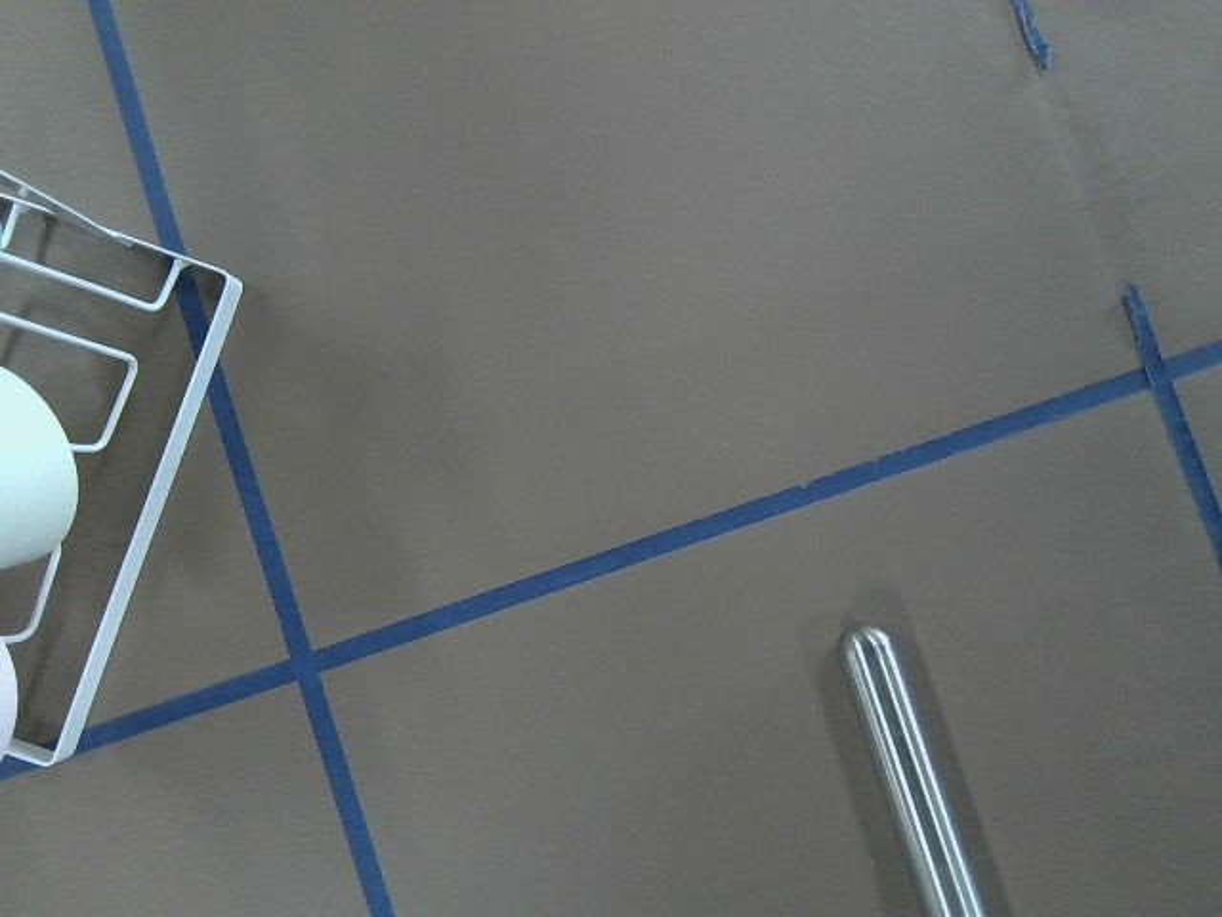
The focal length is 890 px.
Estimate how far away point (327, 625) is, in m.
0.392
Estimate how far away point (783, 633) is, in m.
0.389
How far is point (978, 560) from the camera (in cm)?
39.1
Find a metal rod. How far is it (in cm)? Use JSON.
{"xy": [867, 650], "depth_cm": 37.5}
